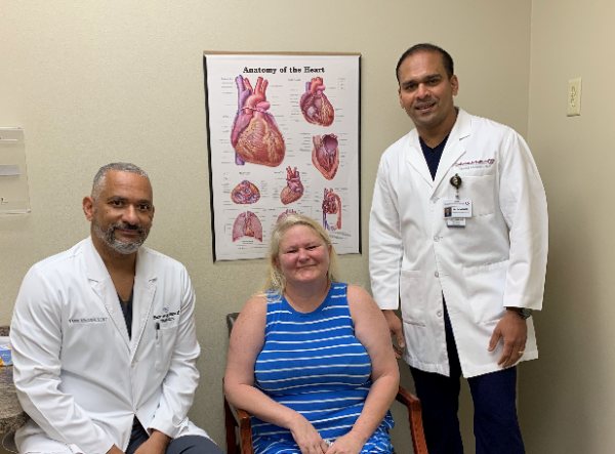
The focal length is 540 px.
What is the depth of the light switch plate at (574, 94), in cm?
218.0
